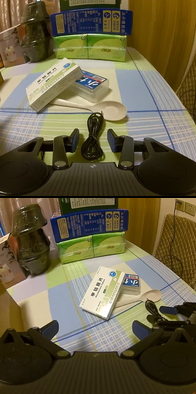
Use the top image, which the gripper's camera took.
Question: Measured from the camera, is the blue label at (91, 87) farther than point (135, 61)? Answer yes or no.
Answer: No.

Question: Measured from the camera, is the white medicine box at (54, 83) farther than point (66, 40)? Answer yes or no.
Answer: No.

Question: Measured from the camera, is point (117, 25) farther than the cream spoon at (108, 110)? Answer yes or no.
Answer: Yes.

